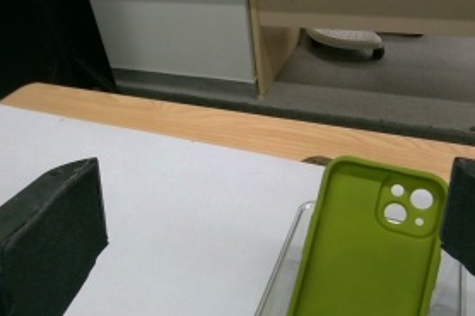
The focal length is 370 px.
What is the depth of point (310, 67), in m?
1.854
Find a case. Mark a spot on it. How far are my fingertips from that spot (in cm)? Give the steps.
Where the fingertips would meet: at (269, 169), depth: about 11.2 cm
Case: at (369, 275), depth: about 22.4 cm
Forward = object depth - fingertip depth = 22.4 - 11.2 = 11.2 cm
Right of the fingertips: about 7.0 cm
Down from the fingertips: about 7.1 cm
Total distance = sqrt(forward^2 + right^2 + down^2) = sqrt(11.2^2 + 7.0^2 + 7.1^2) = 15.0 cm
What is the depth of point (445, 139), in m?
1.337
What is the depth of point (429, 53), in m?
1.817
